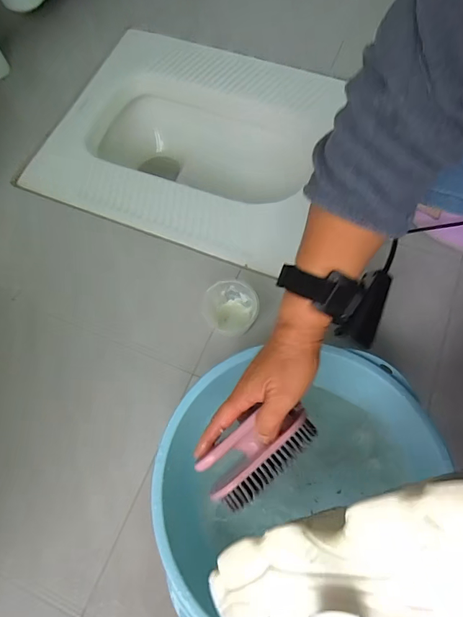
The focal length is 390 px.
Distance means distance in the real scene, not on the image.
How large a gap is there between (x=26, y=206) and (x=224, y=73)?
17.31 inches

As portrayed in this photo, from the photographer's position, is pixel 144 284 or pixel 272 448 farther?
pixel 144 284

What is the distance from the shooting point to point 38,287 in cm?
60.6

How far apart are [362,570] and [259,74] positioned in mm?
771

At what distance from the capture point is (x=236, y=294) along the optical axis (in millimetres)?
554

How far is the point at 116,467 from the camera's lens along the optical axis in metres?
0.492

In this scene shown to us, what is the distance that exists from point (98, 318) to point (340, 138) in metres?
0.428

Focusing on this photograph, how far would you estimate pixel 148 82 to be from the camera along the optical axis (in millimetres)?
784

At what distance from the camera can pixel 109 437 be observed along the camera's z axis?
0.501m

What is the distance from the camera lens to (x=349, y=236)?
30.1 cm

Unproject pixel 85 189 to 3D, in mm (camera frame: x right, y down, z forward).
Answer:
(-243, -198, 652)

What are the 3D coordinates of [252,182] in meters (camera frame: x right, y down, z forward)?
(0.045, -0.264, 0.820)

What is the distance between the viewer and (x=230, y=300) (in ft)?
1.839

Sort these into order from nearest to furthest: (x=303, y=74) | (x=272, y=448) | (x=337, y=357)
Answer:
1. (x=272, y=448)
2. (x=337, y=357)
3. (x=303, y=74)

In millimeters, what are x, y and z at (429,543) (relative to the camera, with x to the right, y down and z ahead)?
(110, 131, 219)

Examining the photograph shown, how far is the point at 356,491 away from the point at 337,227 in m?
0.330

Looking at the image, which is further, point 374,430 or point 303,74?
point 303,74

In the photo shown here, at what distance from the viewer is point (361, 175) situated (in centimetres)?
27.8

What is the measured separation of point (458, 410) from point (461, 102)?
1.340ft

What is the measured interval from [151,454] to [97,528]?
0.343ft

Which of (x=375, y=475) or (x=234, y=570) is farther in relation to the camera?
(x=375, y=475)

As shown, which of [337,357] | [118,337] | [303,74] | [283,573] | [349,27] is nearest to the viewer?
[283,573]

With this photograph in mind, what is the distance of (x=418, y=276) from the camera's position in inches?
21.88
